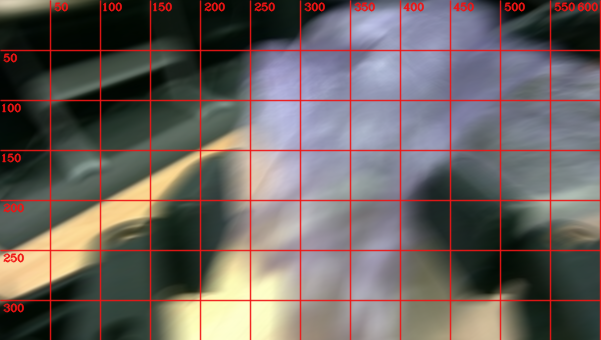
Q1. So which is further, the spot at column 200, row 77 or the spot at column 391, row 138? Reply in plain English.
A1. The spot at column 200, row 77, I'd say.

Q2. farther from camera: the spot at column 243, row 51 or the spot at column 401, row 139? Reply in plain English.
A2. I'd go with the spot at column 243, row 51.

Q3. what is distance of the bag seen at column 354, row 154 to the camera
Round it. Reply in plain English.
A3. Maybe 10 cm.

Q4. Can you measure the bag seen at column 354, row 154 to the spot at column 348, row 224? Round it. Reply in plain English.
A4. About 2 cm.

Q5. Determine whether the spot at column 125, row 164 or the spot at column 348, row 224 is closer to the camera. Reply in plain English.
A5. The nearer one is the spot at column 348, row 224.

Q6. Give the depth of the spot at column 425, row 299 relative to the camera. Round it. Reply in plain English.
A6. About 29 cm.

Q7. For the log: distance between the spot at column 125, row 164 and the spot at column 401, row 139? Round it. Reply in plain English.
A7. ~170 cm

